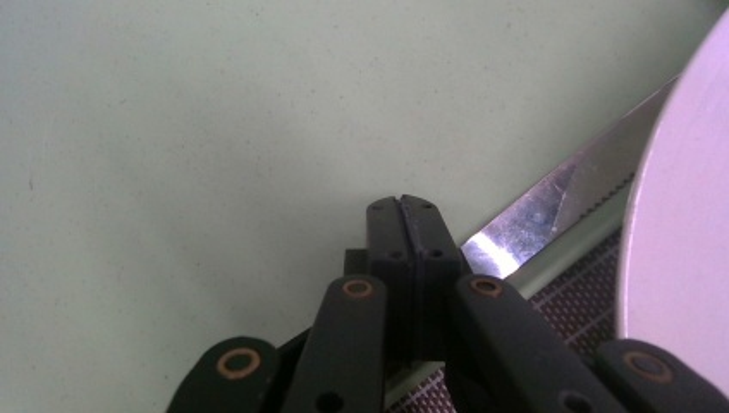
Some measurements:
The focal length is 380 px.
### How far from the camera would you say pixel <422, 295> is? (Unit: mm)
Around 76 mm.

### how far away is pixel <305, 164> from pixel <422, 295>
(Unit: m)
Around 0.062 m.

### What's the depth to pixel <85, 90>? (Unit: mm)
Around 130 mm.

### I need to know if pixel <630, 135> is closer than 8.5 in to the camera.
Yes.

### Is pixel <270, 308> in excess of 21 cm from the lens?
No.

